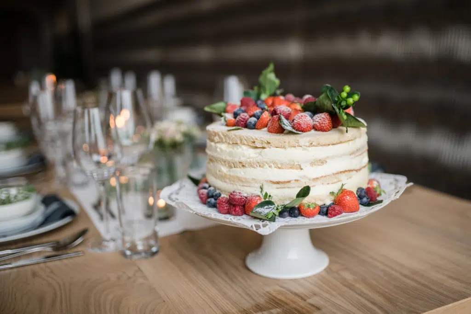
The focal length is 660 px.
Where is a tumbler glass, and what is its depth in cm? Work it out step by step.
Location: (138, 212)
Edges: (136, 165), (140, 258)
Span in pixels = sqrt((140 - 136)^2 + (258 - 165)^2) = 93 px
Real span: about 13.3 cm
Distance from the camera = focal length * real span / span in pixels = 660 * 13.3 / 93 = 94.4 cm
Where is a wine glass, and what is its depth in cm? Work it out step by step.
Location: (96, 159)
Edges: (89, 101), (109, 251)
Span in pixels = sqrt((109 - 89)^2 + (251 - 101)^2) = 151 px
Real span: about 21.3 cm
Distance from the camera = focal length * real span / span in pixels = 660 * 21.3 / 151 = 93.1 cm
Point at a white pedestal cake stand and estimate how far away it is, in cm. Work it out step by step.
Location: (283, 234)
Edges: (160, 196), (396, 198)
Span in pixels = sqrt((396 - 160)^2 + (198 - 196)^2) = 236 px
Real span: about 31.2 cm
Distance from the camera = focal length * real span / span in pixels = 660 * 31.2 / 236 = 87.3 cm
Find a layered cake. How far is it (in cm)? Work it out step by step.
Location: (288, 154)
Edges: (209, 156), (367, 154)
Span in pixels = sqrt((367 - 209)^2 + (156 - 154)^2) = 158 px
Real span: about 20.6 cm
Distance from the camera = focal length * real span / span in pixels = 660 * 20.6 / 158 = 86.1 cm
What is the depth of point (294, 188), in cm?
85.4
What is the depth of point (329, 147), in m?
0.860
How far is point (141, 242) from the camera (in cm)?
94.4
